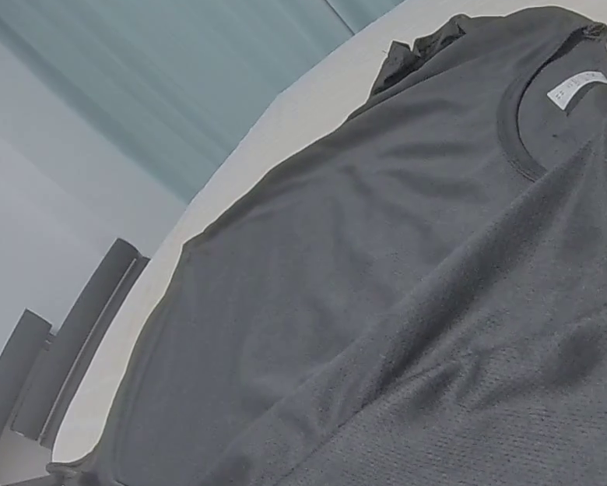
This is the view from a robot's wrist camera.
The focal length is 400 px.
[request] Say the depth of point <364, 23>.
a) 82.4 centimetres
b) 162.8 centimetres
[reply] b
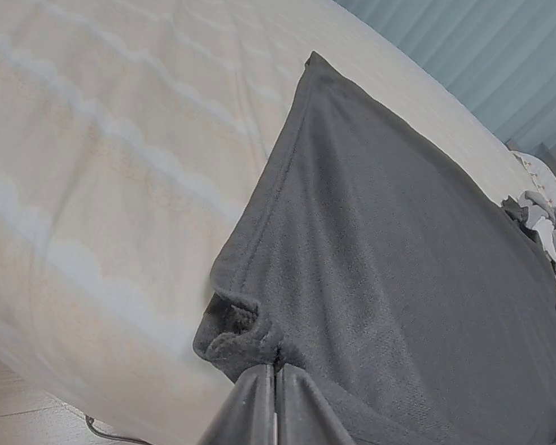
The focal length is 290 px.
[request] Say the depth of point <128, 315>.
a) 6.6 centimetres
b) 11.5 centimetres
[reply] b
